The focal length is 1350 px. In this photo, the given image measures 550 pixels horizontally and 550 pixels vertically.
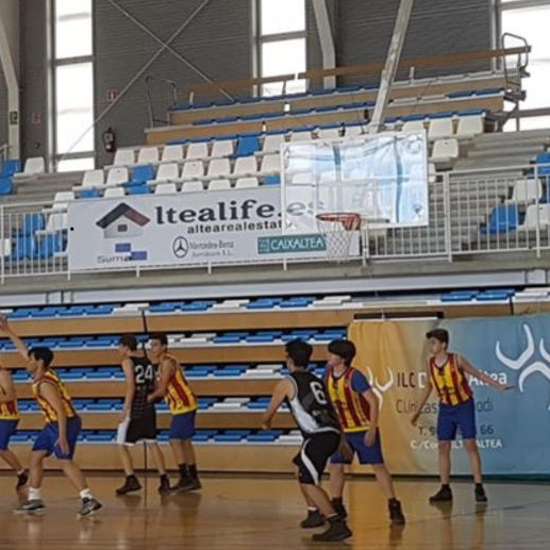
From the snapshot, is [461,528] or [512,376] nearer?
[461,528]

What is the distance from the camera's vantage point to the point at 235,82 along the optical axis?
25445 mm

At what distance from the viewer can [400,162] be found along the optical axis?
1675cm

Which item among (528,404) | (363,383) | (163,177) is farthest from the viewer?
(163,177)

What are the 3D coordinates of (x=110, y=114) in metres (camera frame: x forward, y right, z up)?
(26.50, -3.22, 3.14)

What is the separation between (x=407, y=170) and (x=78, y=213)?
5.22m

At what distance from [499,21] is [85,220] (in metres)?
8.64

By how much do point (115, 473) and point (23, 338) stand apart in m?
2.98

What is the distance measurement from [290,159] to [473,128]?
512 cm

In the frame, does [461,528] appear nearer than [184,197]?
Yes

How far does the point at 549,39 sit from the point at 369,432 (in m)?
13.7

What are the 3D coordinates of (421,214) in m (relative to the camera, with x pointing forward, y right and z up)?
(16.42, 1.78, 0.74)

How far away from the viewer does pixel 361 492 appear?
14.9 metres

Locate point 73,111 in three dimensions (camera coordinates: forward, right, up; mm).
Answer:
(26835, -3979, 3243)

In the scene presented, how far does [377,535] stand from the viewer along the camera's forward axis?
10707 mm

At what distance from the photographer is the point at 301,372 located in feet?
34.8

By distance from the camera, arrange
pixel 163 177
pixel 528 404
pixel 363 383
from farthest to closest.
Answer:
pixel 163 177
pixel 528 404
pixel 363 383

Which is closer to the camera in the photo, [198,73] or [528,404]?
[528,404]

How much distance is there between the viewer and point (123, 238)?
19.0 metres

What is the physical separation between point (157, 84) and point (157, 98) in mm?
289

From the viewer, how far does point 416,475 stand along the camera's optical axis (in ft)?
54.0

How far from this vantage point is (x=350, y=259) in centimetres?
1752

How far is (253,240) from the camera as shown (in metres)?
18.1
